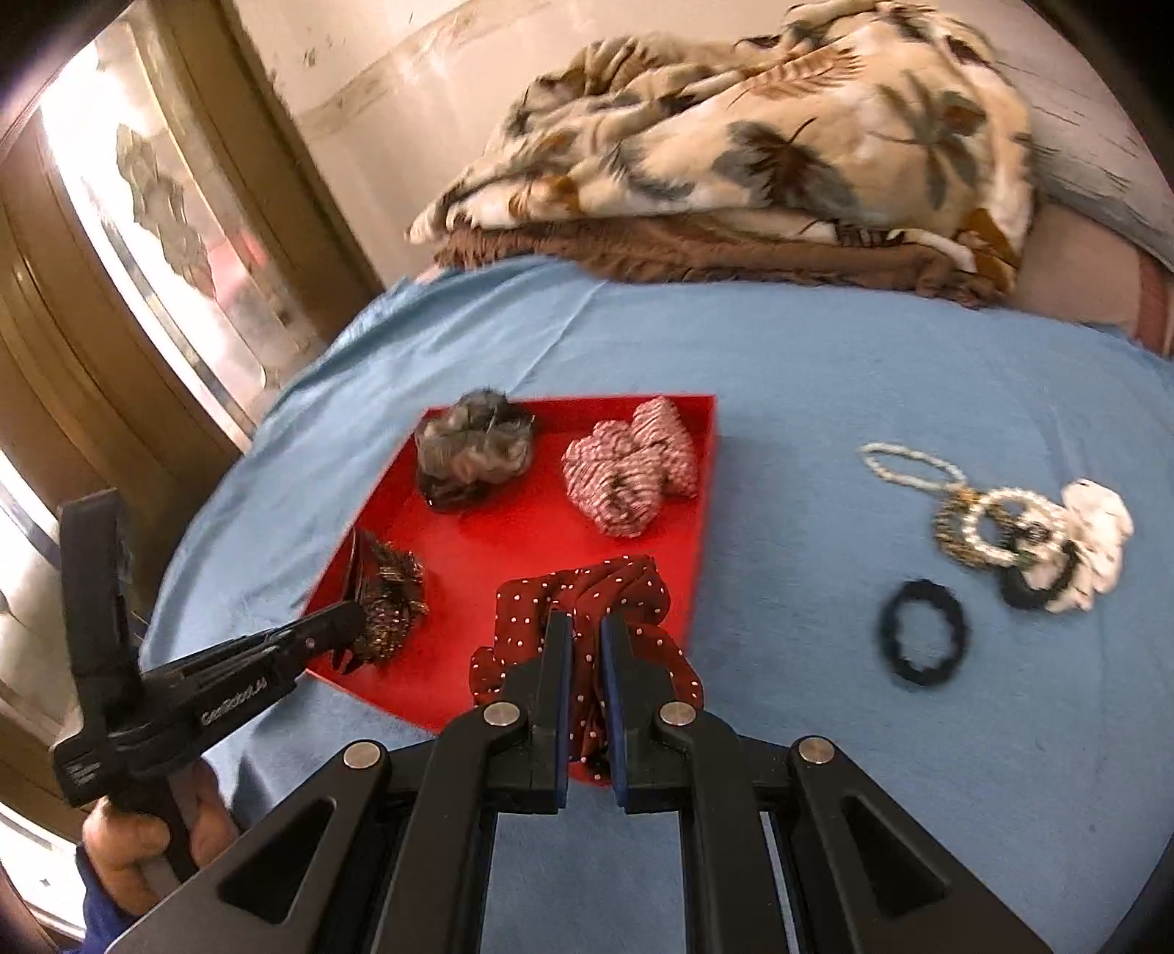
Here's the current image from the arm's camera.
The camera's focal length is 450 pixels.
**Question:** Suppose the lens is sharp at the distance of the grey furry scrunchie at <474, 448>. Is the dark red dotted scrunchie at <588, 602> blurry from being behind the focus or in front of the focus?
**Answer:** in front of the focus

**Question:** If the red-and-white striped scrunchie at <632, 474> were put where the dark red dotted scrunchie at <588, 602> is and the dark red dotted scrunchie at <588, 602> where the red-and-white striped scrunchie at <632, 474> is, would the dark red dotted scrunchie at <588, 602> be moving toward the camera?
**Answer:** no

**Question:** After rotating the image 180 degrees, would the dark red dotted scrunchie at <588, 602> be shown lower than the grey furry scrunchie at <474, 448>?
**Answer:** no

